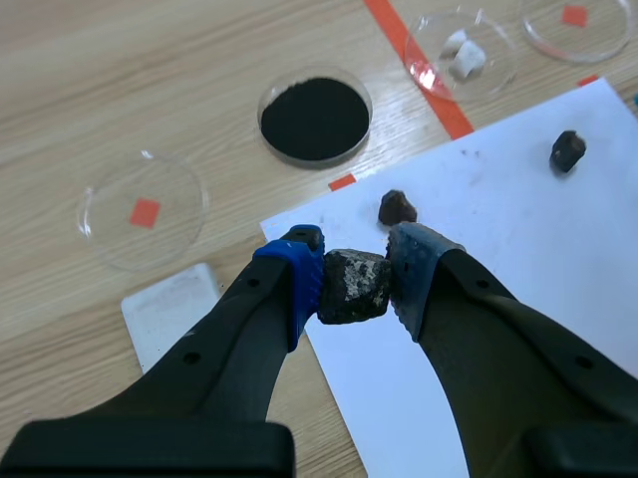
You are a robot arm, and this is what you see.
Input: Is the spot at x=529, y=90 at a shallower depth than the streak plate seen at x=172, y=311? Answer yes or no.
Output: No
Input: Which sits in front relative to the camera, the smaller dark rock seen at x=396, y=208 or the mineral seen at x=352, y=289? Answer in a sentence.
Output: The nearer to the camera, of the smaller dark rock seen at x=396, y=208 and the mineral seen at x=352, y=289, is the mineral.
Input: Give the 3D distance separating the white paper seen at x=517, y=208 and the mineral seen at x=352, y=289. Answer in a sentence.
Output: From the white paper seen at x=517, y=208 to the mineral seen at x=352, y=289 it is 20.2 centimeters.
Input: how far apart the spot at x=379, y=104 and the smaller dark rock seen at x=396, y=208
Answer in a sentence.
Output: The distance from the spot at x=379, y=104 to the smaller dark rock seen at x=396, y=208 is 9.8 centimeters.
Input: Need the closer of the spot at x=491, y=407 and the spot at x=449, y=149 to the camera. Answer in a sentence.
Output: Between the spot at x=491, y=407 and the spot at x=449, y=149, the lens is nearest to the spot at x=491, y=407.
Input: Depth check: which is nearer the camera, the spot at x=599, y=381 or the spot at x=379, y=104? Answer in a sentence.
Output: In the depth comparison of the spot at x=599, y=381 and the spot at x=379, y=104, the closer one is the spot at x=599, y=381.
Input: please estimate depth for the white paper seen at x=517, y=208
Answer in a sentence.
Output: In camera coordinates, the white paper seen at x=517, y=208 has a depth of 27.6 centimeters.
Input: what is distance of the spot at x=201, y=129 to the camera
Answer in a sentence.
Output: The scene depth at the spot at x=201, y=129 is 30.4 centimeters.
